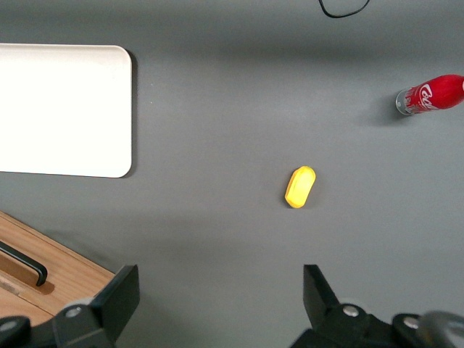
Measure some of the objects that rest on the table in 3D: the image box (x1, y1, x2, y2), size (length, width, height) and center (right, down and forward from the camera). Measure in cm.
1. yellow plastic object: [285, 166, 316, 208], [7.9, 4.1, 3.9], [13.0, 2.4, 54.2] cm

